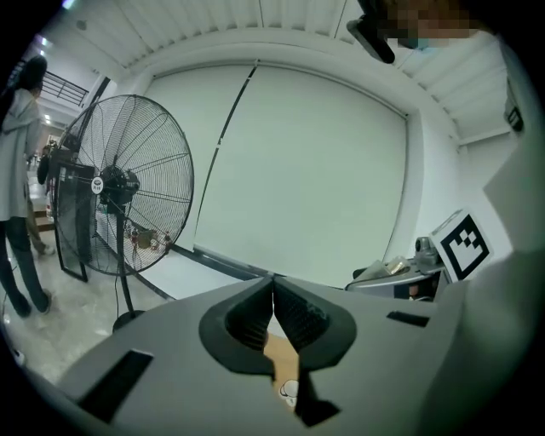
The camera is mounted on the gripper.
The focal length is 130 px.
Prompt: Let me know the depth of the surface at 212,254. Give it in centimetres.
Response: It's about 119.7 cm away.

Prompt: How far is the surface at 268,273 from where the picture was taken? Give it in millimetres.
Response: The depth is 1182 mm.

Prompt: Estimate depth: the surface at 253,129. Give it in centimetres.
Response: Roughly 91.5 cm from the viewpoint.

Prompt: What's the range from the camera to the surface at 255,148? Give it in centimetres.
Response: 92.6 cm from the camera.

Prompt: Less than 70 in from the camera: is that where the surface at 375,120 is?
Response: Yes.

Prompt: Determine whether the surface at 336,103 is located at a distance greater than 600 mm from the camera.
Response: Yes.

